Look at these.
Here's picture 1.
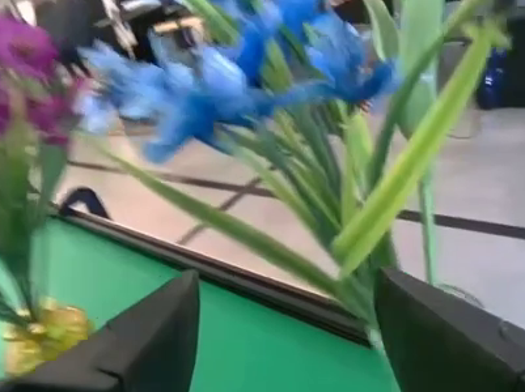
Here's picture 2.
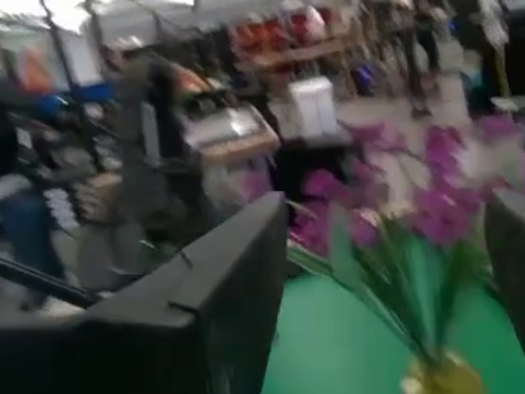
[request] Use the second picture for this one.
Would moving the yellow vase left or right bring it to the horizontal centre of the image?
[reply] left
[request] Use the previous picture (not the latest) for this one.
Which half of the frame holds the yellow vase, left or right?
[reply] left
